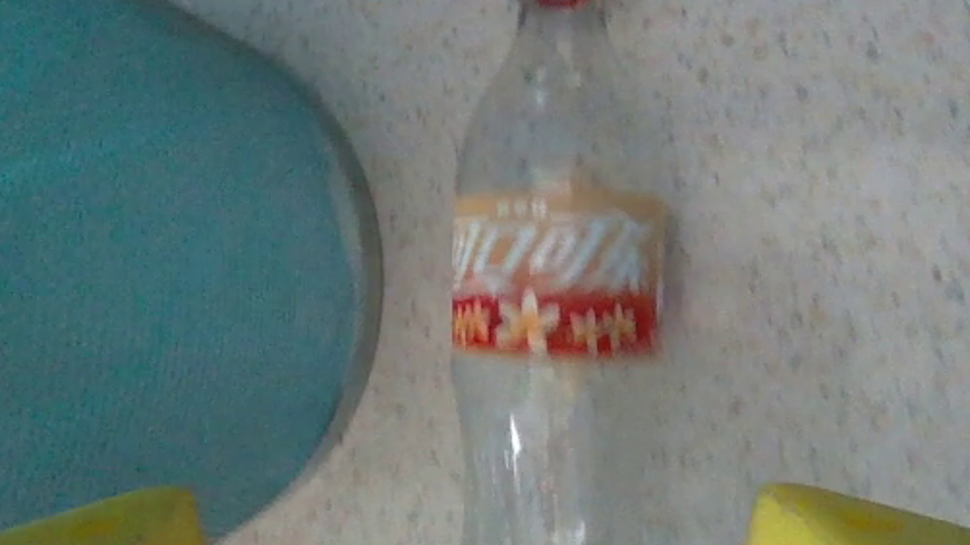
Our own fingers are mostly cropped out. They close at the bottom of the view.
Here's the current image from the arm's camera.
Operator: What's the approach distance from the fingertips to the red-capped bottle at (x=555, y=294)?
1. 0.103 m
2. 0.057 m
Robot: 1
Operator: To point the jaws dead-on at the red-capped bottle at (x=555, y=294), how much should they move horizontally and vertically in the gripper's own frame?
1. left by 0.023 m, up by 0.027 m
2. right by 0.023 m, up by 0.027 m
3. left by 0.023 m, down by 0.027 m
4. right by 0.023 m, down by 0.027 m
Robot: 4
